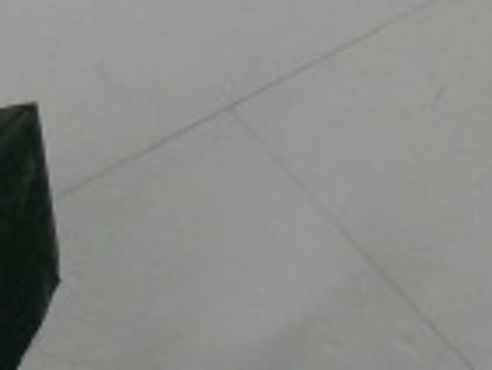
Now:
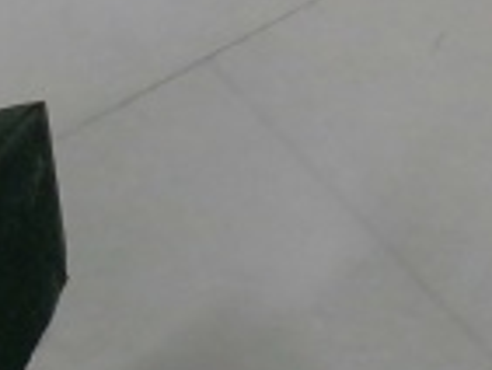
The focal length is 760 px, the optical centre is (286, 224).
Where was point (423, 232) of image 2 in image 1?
[422, 267]
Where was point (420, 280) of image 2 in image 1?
[418, 311]
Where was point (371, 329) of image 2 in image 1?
[373, 354]
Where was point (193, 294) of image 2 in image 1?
[212, 320]
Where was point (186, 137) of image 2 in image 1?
[208, 178]
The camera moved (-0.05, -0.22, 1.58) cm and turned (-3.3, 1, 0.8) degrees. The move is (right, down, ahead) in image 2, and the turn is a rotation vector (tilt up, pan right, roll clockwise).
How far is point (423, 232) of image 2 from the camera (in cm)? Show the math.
Match in image 1: (422, 267)
Lens distortion: small
Without the rotation = (422, 267) rotated by (3.3, -1, -0.8) degrees = (408, 221)
Shift in x = 408 - 423 = -15 px
Pixels from centre = 408 - 286 = 122 px
Depth = (focal length × move right - pixels from centre × move ahead) / shift = (760 × (-0.05) - 122 × 1.58) / (-15) = (-38 - 192.76) / (-15) = -230.76 / (-15) = 15.4 cm
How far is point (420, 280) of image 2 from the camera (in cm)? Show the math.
Match in image 1: (418, 311)
Lens distortion: small
Without the rotation = (418, 311) rotated by (3.3, -1, -0.8) degrees = (405, 265)
Shift in x = 405 - 420 = -15 px
Pixels from centre = 405 - 286 = 119 px
Depth = (focal length × move right - pixels from centre × move ahead) / shift = (760 × (-0.05) - 119 × 1.58) / (-15) = (-38 - 188.02) / (-15) = -226.02 / (-15) = 15.1 cm
